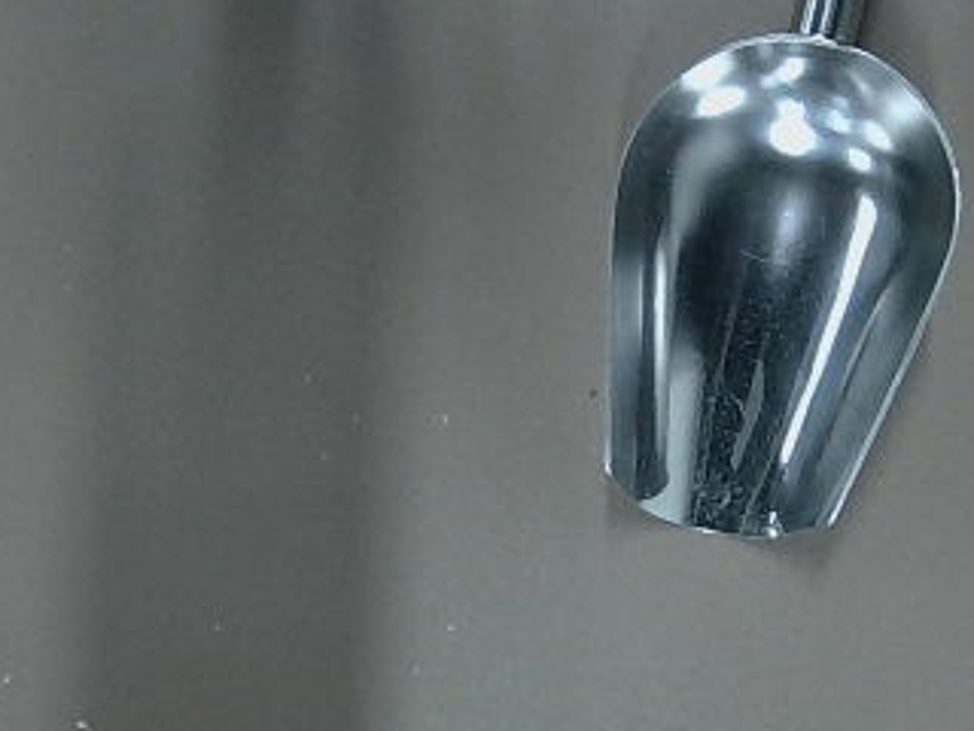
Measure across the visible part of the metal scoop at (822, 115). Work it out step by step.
Actual size ≈ 8.0 cm
Endpoints: (665, 89), (944, 136)
Apparent size = √((944 - 665)² + (136 - 89)²) = 283 px
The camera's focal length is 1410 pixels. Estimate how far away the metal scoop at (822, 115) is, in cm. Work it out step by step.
Depth = focal length × actual size / apparent size = 1410 × 8.0 / 283 = 39.9 cm
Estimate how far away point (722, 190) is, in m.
0.408
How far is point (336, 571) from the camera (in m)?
0.431
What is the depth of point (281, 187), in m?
0.433
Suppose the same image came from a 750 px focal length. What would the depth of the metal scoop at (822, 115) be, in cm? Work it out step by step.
Depth = focal length × actual size / apparent size = 750 × 8.0 / 283 = 21.2 cm
